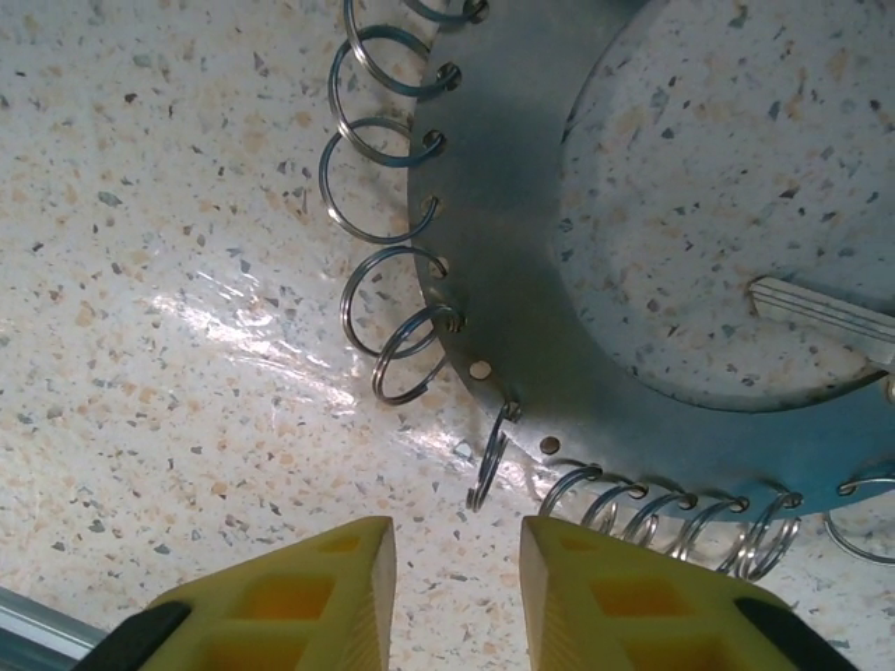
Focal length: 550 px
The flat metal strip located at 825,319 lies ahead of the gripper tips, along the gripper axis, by 0.03 metres.
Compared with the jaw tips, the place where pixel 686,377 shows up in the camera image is higher.
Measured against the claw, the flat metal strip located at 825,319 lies right.
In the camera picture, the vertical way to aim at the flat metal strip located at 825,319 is up.
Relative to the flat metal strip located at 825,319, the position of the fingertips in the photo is lower.
